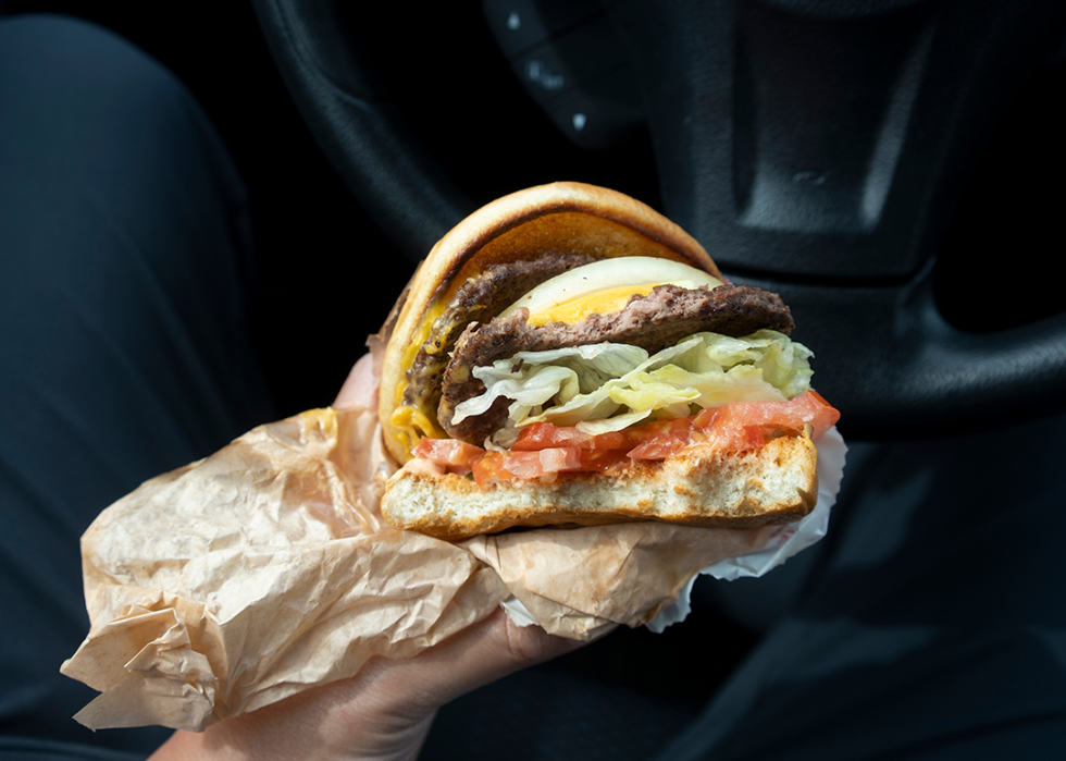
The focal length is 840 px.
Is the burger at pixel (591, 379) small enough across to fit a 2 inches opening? no
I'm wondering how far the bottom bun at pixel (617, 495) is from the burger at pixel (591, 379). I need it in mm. 28 millimetres
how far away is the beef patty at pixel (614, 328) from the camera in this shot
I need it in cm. 18.3 centimetres
